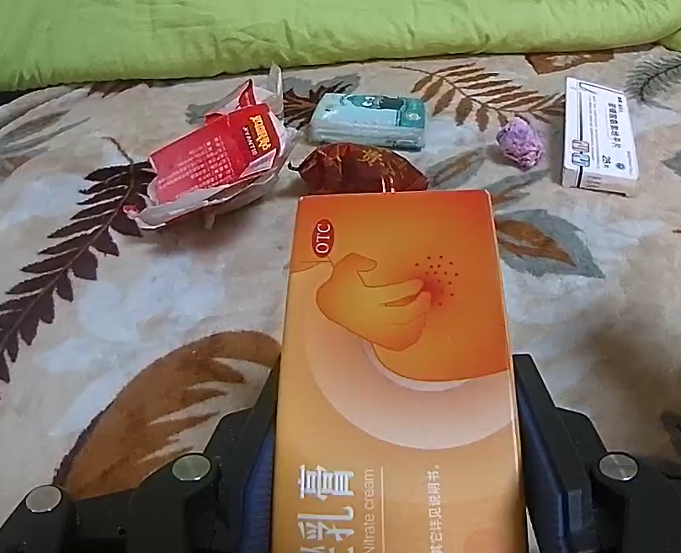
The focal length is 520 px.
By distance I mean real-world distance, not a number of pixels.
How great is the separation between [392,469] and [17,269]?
0.805 feet

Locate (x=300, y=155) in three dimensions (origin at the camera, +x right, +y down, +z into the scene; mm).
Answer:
(-27, -79, 334)

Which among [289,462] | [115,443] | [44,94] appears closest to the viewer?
[289,462]

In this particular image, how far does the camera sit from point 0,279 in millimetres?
239

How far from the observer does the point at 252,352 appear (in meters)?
0.215

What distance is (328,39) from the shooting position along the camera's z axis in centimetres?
45.2

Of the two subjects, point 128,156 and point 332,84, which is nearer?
point 128,156

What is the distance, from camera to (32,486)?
156mm

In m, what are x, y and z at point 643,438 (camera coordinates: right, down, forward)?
(0.109, 0.063, 0.161)

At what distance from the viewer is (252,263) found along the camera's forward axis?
258 millimetres

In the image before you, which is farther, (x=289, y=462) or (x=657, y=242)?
(x=657, y=242)

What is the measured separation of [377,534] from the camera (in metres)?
0.083

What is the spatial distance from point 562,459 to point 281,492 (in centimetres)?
5.0

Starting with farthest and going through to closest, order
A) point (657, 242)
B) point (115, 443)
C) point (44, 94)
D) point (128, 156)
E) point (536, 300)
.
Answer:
1. point (44, 94)
2. point (128, 156)
3. point (657, 242)
4. point (536, 300)
5. point (115, 443)

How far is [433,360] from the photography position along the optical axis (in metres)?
0.100

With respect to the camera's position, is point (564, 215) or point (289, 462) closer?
point (289, 462)

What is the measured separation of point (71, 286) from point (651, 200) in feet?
1.124

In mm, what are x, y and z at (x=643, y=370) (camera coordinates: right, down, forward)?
(124, 42, 186)

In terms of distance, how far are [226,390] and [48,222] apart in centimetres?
16.9

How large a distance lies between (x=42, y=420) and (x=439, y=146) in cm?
29.1

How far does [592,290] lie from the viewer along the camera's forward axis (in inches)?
8.99

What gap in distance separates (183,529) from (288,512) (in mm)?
23

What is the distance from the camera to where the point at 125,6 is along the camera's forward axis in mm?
430
